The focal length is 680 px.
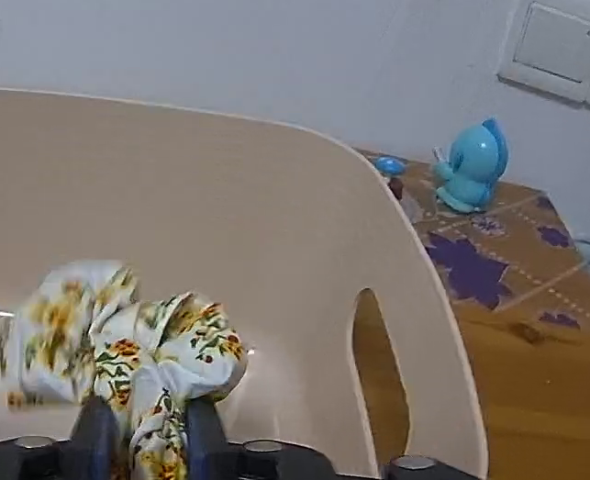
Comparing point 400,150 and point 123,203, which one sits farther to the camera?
point 400,150

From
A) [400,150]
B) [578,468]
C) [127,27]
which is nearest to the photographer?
[578,468]

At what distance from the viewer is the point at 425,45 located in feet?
1.664

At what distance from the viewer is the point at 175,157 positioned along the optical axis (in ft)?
0.891

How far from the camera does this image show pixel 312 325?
28.6 cm

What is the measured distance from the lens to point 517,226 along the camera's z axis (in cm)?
49.9

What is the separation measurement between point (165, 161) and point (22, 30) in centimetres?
30.2

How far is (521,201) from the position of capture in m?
0.536

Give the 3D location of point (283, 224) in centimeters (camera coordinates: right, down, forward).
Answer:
(-0.4, -0.6, 28.5)

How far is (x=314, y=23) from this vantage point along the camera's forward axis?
49.8 centimetres

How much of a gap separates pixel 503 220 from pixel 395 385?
0.308 metres

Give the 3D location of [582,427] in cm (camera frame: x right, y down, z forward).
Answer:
(15.5, 9.5, 33.1)

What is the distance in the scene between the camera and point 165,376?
128 mm

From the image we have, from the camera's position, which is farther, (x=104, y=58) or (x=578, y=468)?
(x=104, y=58)

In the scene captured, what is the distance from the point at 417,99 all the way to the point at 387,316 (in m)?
0.345

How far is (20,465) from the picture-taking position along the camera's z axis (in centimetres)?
8.4

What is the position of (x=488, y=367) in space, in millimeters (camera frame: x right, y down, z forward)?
(106, 67, 355)

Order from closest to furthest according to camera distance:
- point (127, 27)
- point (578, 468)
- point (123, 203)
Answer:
1. point (123, 203)
2. point (578, 468)
3. point (127, 27)

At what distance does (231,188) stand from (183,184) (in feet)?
0.066

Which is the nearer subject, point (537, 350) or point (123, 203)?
point (123, 203)

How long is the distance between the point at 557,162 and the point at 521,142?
0.133 ft

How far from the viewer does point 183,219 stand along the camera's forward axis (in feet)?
0.935

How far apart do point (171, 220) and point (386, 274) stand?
0.101m
